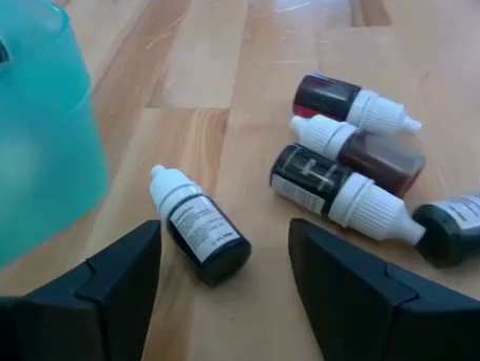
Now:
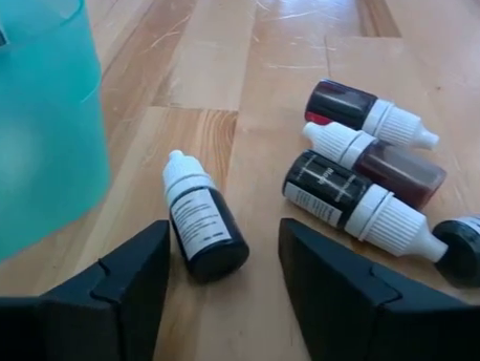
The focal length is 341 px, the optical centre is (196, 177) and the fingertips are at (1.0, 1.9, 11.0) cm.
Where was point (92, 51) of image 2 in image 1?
[81, 63]
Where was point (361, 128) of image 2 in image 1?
[345, 119]
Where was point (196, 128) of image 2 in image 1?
[189, 127]
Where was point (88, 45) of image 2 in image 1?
[76, 58]
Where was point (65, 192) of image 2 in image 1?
[65, 195]
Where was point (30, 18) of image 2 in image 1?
[25, 33]
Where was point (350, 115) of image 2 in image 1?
[335, 107]
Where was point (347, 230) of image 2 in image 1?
[330, 217]
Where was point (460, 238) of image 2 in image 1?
[435, 221]
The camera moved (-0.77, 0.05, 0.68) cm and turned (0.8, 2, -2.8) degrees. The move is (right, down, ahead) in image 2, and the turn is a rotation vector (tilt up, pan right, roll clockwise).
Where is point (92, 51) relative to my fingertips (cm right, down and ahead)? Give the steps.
Same point in image 1: (81, 63)
Lens distortion: small
With the camera's turn undone = (81, 63) rotated by (-0.8, -2, 2.8) degrees = (74, 61)
Disparity in x = 74 - 92 = -18 px
Pixels from centre = 74 - 196 = -122 px
Depth = (focal length · move right - pixels from centre · move ahead) / disparity = (341 · (-0.77) - (-122) · 0.68) / (-18) = (-262.57 - (-82.96)) / (-18) = -179.61 / (-18) = 10.0 cm
Right of the camera = (x - centre x) · depth / focal length = (92 - 196) · 10.0 / 341 = -3.0 cm
Down from the camera = (y - centre y) · depth / focal length = (51 - 177) · 10.0 / 341 = -3.7 cm
Offset = (right, down, depth) - fingertips = (-3.0, -3.7, 10.0) - (1.0, 1.9, 11.0) = (-4.0, -5.6, -1.0) cm
Would closing now pinch that exact spot? no
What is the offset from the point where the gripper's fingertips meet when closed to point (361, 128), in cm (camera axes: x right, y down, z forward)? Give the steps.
Same point in image 1: (345, 119)
Lens distortion: small
With the camera's turn undone = (345, 119) rotated by (-0.8, -2, 2.8) degrees = (333, 132)
Disparity in x = 333 - 361 = -28 px
Pixels from centre = 333 - 196 = 137 px
Depth = (focal length · move right - pixels from centre · move ahead) / disparity = (341 · (-0.77) - 137 · 0.68) / (-28) = (-262.57 - 93.16) / (-28) = -355.73 / (-28) = 12.7 cm
Right of the camera = (x - centre x) · depth / focal length = (361 - 196) · 12.7 / 341 = 6.1 cm
Down from the camera = (y - centre y) · depth / focal length = (128 - 177) · 12.7 / 341 = -1.8 cm
Offset = (right, down, depth) - fingertips = (6.1, -1.8, 12.7) - (1.0, 1.9, 11.0) = (5.1, -3.7, 1.7) cm
Would closing now pinch that exact spot? no
